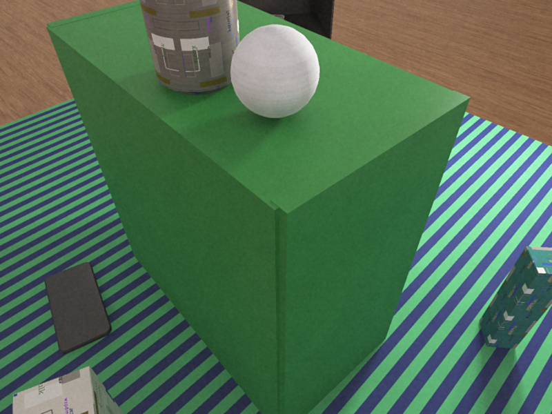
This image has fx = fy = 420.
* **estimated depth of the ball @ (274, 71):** 28.4 cm.
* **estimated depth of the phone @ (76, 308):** 67.1 cm.
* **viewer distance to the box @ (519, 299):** 53.9 cm.
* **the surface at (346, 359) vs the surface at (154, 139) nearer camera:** The surface at (154, 139).
